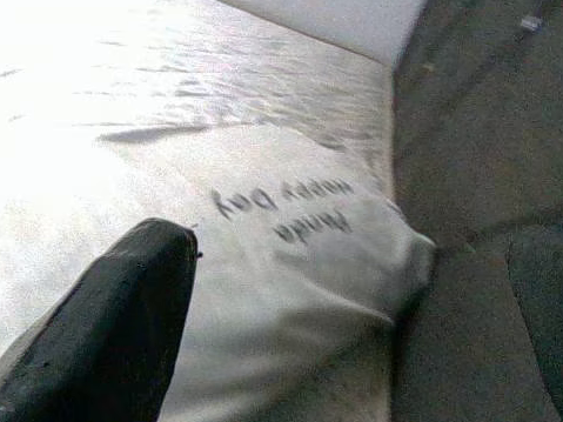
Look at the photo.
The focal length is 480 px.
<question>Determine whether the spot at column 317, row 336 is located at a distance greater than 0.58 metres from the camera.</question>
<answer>No</answer>
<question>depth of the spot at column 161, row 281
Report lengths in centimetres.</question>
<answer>Its depth is about 8.2 centimetres.</answer>
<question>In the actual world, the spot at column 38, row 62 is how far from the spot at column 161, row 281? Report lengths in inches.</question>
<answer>Around 34.2 inches, point to point.</answer>
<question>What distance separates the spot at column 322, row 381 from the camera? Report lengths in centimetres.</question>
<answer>49.2 centimetres.</answer>
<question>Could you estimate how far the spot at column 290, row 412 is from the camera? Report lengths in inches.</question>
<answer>Depth: 18.1 inches.</answer>
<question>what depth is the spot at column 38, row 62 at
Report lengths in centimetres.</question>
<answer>It's about 82.0 centimetres away.</answer>
